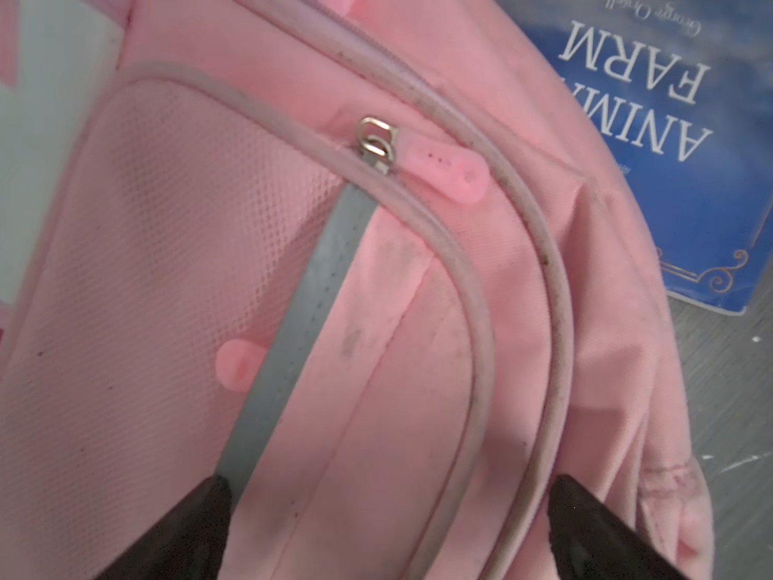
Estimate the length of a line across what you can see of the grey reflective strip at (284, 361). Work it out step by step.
Actual size ≈ 7.9 cm
Opposite edges: (229, 484), (362, 191)
Apparent size = √((362 − 229)² + (484 − 191)²) = 322 px
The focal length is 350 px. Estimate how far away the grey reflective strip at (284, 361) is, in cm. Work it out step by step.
Depth = focal length × actual size ÷ apparent size = 350 × 7.9 ÷ 322 = 8.6 cm
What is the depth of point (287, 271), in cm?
9.2
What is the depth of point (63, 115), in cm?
10.7
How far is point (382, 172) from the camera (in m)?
0.089
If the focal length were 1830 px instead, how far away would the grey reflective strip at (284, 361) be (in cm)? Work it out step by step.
Depth = focal length × actual size ÷ apparent size = 1830 × 7.9 ÷ 322 = 44.9 cm
